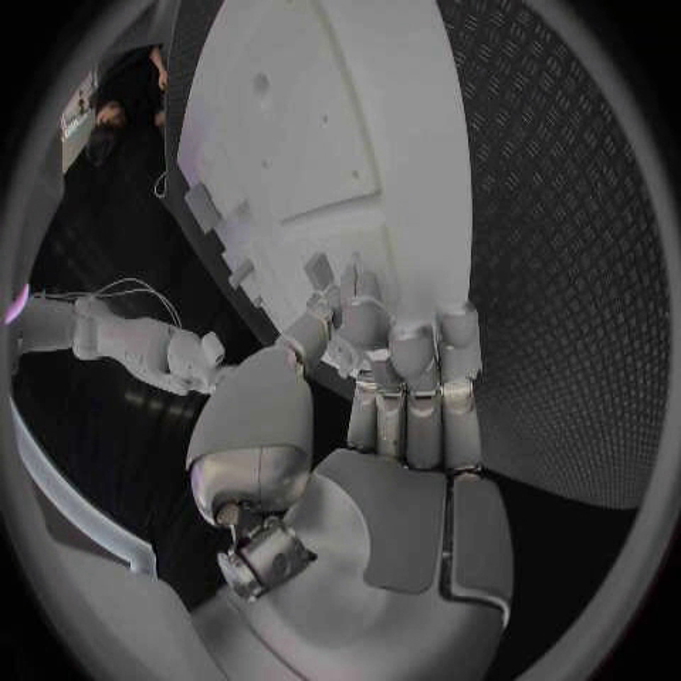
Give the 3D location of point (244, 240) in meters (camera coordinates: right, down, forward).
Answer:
(-0.138, -0.113, 0.235)

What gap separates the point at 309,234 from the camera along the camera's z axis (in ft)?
0.482

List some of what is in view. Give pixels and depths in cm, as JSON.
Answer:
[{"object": "board", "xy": [341, 129], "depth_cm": 7.8}]

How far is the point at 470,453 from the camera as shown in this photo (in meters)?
0.073

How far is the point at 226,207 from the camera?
0.572 feet

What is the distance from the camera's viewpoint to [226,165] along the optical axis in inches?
5.64

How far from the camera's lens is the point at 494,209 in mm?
70

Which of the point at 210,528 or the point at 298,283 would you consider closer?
the point at 298,283

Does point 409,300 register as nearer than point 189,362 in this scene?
Yes

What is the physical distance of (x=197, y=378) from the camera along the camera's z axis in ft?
1.039

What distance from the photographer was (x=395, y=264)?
0.416 feet

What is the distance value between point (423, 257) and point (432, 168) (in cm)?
4.6

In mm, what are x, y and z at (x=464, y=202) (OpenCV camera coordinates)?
(62, -57, 76)

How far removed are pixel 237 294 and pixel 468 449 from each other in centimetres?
53.5

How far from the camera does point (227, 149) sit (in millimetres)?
133

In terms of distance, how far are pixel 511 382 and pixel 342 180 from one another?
0.179 meters

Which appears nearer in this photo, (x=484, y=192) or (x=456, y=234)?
(x=484, y=192)

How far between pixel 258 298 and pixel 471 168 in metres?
0.317
